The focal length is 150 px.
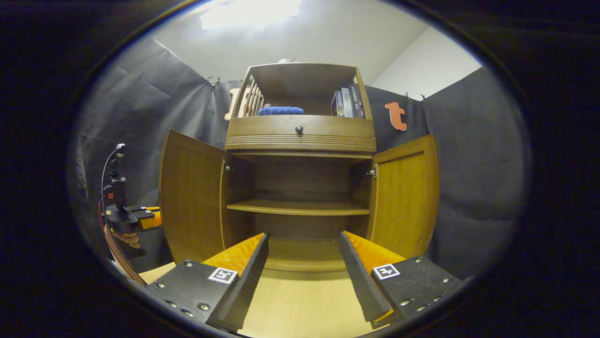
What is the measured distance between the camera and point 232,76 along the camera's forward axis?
1845 millimetres

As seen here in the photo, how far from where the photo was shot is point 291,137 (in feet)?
1.631

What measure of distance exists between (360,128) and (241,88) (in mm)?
573

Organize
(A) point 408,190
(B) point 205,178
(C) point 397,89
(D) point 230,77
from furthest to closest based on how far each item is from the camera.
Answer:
(D) point 230,77, (C) point 397,89, (B) point 205,178, (A) point 408,190

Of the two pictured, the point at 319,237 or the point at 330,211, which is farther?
the point at 319,237

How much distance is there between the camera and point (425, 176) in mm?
230

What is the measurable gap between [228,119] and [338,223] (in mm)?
1067

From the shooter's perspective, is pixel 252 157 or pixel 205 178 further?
pixel 252 157

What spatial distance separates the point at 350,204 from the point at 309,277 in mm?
422

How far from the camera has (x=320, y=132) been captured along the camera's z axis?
19.72 inches

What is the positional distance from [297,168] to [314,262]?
0.563m

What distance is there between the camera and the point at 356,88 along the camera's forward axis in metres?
0.637

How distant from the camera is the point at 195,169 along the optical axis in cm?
34.8

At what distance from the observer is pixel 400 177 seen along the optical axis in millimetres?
328

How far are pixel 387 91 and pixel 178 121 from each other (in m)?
1.610

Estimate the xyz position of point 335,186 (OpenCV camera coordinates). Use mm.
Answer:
(199, 86, 833)

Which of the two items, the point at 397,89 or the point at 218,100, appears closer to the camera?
the point at 218,100

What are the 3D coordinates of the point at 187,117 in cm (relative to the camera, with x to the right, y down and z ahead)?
(-70.5, -38.8, 67.3)

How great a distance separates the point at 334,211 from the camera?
1.670 ft

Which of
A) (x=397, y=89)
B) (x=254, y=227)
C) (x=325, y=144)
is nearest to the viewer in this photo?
(x=325, y=144)

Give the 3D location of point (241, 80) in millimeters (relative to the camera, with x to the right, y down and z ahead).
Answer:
(-490, -862, 940)

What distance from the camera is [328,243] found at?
0.764 meters

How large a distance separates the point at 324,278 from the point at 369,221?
0.331 metres
